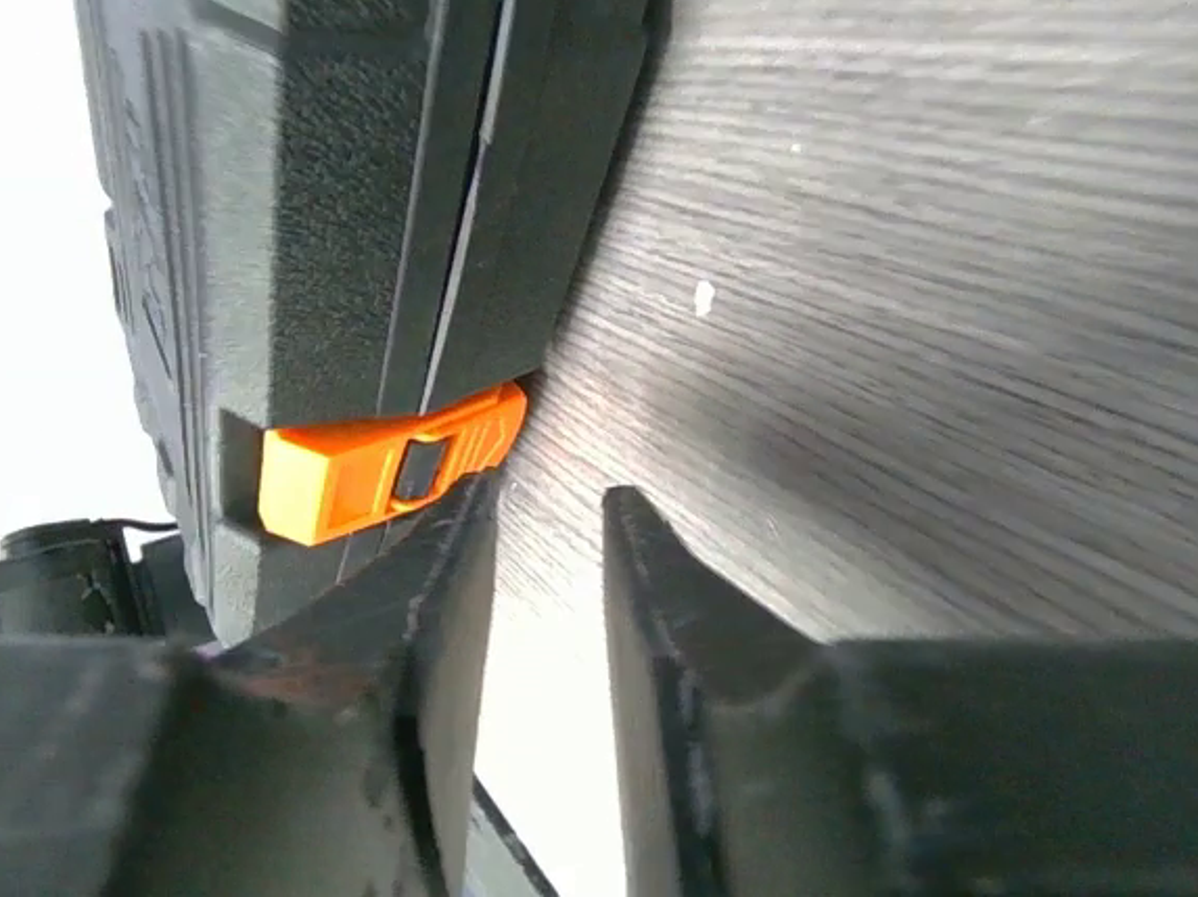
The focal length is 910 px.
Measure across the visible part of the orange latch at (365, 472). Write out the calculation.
Physical size ~ 5.6 cm
Endpoints: (259, 494), (511, 444)
Size in the image = sqrt((511 - 259)**2 + (494 - 444)**2) = 257 px
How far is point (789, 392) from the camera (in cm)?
13.4
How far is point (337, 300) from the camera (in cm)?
14.1
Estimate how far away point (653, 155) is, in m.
0.150
